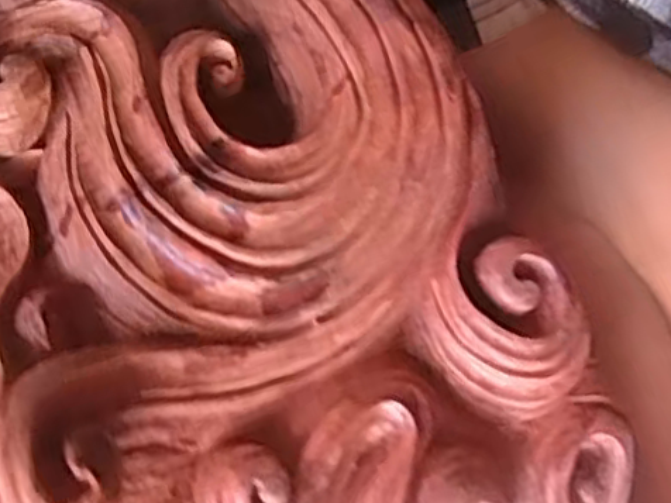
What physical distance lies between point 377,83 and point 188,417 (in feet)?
0.322

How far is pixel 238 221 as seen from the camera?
0.211m

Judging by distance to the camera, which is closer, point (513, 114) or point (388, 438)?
point (388, 438)

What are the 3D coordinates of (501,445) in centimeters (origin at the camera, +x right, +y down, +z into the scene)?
(4.1, 4.9, 24.9)

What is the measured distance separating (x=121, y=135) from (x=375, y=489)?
0.346 feet

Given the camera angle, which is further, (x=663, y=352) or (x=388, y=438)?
(x=663, y=352)

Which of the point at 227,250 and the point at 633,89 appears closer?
the point at 227,250

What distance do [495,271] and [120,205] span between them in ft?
0.334

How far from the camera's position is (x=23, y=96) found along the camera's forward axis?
201mm

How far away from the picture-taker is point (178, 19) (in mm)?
242

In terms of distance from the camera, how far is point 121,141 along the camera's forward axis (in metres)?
0.207

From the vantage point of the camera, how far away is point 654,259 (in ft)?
1.309

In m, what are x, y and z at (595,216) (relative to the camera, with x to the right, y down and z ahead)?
(0.108, -0.017, 0.403)

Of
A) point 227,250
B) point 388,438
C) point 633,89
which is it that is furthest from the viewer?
point 633,89

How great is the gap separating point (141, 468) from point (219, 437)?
0.072ft

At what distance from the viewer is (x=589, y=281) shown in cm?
42.3

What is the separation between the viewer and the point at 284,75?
239 mm

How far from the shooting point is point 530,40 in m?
0.364

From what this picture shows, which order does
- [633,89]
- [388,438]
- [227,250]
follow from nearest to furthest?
[227,250] < [388,438] < [633,89]

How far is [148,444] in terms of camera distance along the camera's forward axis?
0.207 meters

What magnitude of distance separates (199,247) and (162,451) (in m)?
0.049

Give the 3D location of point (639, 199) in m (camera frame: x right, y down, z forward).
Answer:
(0.123, -0.024, 0.394)

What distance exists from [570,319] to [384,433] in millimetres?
59
